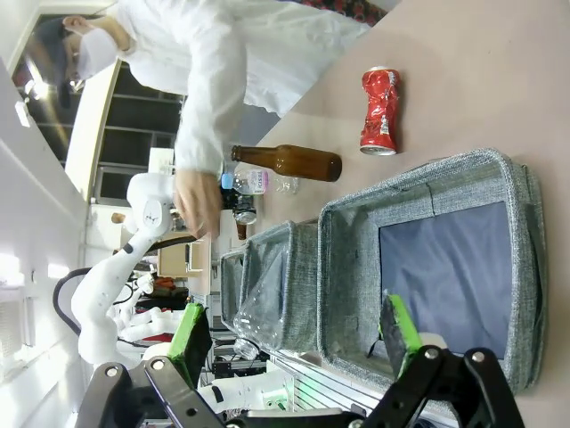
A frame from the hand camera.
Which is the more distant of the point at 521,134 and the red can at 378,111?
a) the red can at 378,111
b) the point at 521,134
a)
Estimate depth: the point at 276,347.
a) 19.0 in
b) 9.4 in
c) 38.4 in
a)
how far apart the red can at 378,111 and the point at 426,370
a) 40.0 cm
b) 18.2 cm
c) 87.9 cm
a)
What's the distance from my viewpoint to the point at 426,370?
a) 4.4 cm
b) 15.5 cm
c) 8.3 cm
c)
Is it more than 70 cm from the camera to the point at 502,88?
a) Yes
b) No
b)
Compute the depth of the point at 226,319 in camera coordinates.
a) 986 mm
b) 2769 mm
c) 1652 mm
a)
